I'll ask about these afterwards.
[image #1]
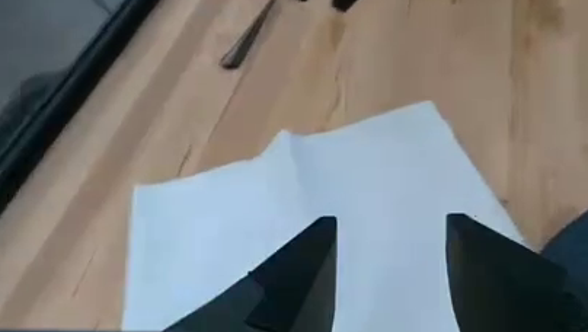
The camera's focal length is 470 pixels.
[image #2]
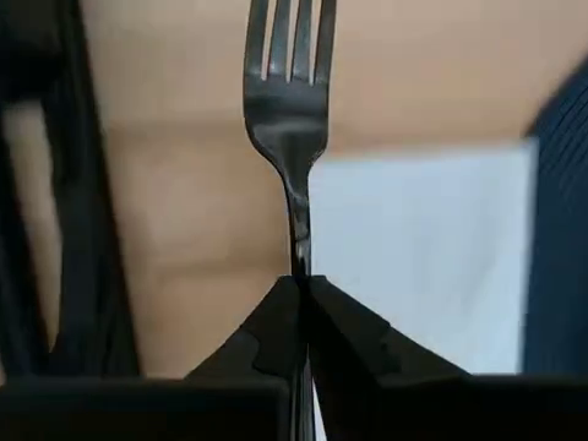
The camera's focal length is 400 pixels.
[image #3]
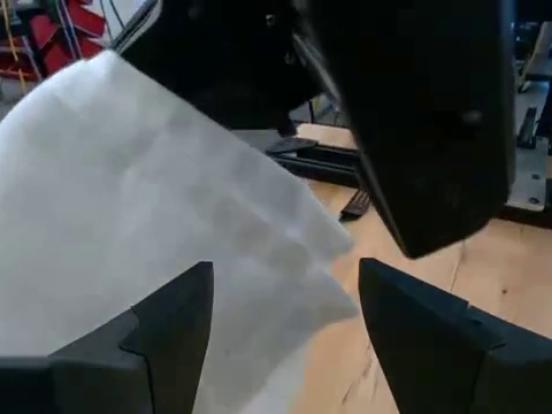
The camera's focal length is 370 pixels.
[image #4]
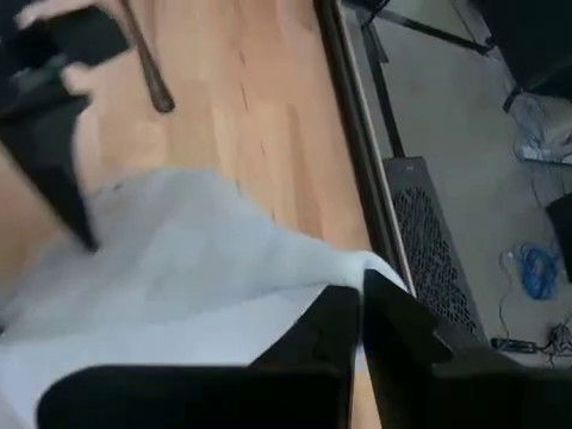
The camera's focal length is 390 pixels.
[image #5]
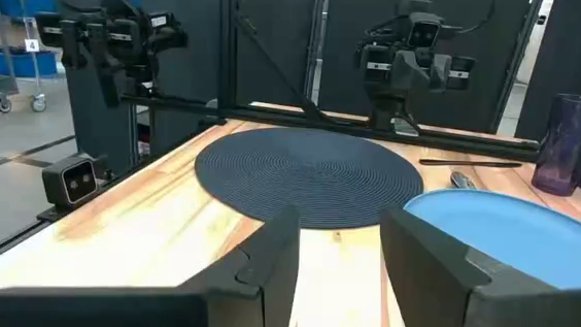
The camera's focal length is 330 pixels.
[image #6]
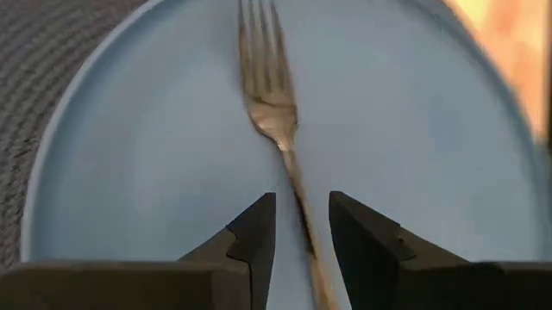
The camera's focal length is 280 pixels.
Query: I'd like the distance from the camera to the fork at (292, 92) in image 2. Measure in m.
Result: 0.107
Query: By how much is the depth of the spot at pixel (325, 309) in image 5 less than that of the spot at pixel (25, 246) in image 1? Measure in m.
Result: 0.059
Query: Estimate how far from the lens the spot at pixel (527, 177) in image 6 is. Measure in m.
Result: 0.179
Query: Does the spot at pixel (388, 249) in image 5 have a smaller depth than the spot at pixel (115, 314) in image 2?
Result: Yes
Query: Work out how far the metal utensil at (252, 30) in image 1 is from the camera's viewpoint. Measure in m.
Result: 0.449
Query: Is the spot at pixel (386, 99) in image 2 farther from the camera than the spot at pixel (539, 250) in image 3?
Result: No
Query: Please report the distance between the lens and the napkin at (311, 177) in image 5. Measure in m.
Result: 0.527
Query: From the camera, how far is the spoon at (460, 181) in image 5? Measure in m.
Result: 0.521
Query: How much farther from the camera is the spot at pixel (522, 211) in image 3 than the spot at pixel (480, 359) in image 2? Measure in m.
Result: 0.180
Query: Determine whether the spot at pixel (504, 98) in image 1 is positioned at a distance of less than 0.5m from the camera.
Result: Yes
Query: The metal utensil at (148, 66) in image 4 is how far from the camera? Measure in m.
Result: 0.328
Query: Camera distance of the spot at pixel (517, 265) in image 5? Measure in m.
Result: 0.364
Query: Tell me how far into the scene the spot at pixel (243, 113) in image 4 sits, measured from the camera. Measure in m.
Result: 0.357
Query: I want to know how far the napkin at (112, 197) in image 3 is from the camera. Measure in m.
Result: 0.105
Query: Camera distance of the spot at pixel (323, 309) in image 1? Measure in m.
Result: 0.084
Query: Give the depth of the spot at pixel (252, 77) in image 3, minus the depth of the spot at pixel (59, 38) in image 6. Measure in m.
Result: -0.024
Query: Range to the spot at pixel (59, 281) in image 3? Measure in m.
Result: 0.097
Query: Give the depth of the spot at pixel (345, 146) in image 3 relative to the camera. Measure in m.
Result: 0.572
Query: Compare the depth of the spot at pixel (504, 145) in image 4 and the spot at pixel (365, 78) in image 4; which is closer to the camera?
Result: spot at pixel (365, 78) in image 4
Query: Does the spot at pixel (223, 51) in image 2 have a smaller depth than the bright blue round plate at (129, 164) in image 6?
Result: No
